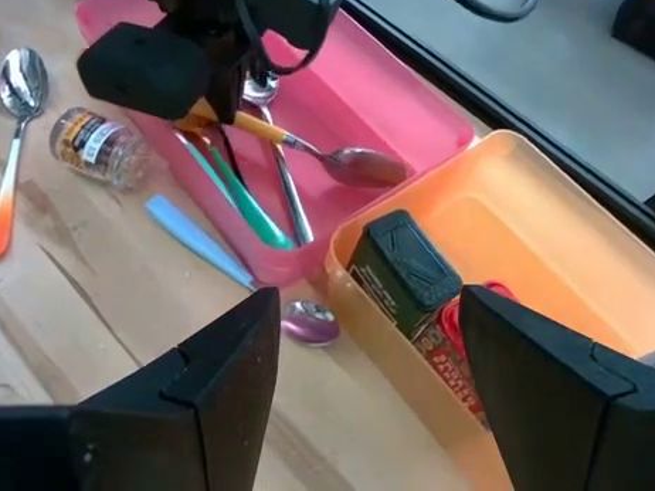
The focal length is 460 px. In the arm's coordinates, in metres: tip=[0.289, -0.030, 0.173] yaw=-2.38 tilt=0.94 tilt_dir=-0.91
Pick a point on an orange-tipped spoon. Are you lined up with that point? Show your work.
Orange-tipped spoon: at (24, 77)
Going straight down, the gripper lands at: (312, 439)
Gap right in the picture ≈ -0.225 m
Gap up in the picture ≈ 0.237 m
Picture right, in the arm's axes = (cos(yaw), sin(yaw)) = (cos(-2.38), sin(-2.38)) = (-0.724, -0.690)
Picture up, in the arm's axes = (-sin(yaw), cos(yaw)) = (0.690, -0.724)
Move = gap right × picture right + gap up × picture up = -0.225 × (-0.724, -0.690) + 0.237 × (0.690, -0.724) = (0.326, -0.016) m
New position = tip + move = (0.289, -0.030) + (0.326, -0.016) = (0.615, -0.046) m
Length of the move = √(0.326² + (-0.016)²) = 0.326 m
Lined up (within 0.02 m)? 0.326 ≥ 0.02, so no
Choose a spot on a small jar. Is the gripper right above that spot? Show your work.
Small jar: at (94, 144)
Going straight down, the gripper lands at: (312, 439)
Gap right in the picture ≈ -0.152 m
Gap up in the picture ≈ 0.167 m
Picture right, in the arm's axes = (cos(yaw), sin(yaw)) = (cos(-2.38), sin(-2.38)) = (-0.724, -0.690)
Picture up, in the arm's axes = (-sin(yaw), cos(yaw)) = (0.690, -0.724)
Move = gap right × picture right + gap up × picture up = -0.152 × (-0.724, -0.690) + 0.167 × (0.690, -0.724) = (0.225, -0.016) m
New position = tip + move = (0.289, -0.030) + (0.225, -0.016) = (0.514, -0.046) m
Length of the move = √(0.225² + (-0.016)²) = 0.226 m
Lined up (within 0.02 m)? 0.226 ≥ 0.02, so no
